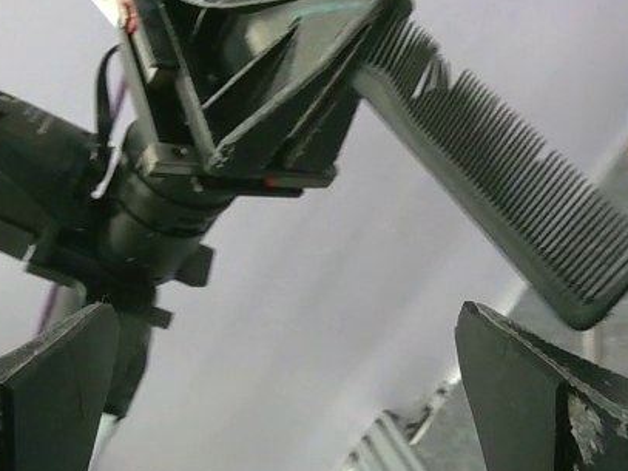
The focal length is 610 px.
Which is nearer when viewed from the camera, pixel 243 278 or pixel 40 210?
pixel 40 210

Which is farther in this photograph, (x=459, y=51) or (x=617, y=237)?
(x=459, y=51)

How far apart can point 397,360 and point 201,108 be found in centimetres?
65.7

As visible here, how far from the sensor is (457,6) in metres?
0.70

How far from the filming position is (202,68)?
9.19 inches

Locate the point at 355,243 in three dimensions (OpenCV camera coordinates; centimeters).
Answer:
(5.1, 0.9, 75.0)

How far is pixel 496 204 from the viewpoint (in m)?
0.14

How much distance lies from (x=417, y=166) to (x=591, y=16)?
11.19 inches

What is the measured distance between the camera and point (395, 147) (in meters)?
0.73

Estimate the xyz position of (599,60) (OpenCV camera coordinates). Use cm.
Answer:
(36.1, -22.1, 76.9)

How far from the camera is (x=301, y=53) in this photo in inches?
7.84

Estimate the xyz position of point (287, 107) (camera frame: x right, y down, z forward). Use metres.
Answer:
(-0.009, -0.042, 0.198)

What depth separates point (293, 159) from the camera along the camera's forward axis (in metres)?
0.23

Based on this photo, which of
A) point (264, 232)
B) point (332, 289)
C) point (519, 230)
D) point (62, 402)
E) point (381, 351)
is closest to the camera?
point (62, 402)

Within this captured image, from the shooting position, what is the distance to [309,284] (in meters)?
0.75

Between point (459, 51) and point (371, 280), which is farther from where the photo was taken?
point (371, 280)

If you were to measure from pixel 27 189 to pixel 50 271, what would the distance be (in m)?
0.04

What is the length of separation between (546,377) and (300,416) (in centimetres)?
74.3

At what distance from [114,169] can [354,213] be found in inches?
18.55

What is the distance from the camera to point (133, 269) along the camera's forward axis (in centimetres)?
30.3

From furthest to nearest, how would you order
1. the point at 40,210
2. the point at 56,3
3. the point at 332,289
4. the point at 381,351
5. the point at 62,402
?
1. the point at 381,351
2. the point at 332,289
3. the point at 56,3
4. the point at 40,210
5. the point at 62,402

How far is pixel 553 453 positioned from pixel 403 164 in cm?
65.3

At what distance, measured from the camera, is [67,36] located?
0.58 m
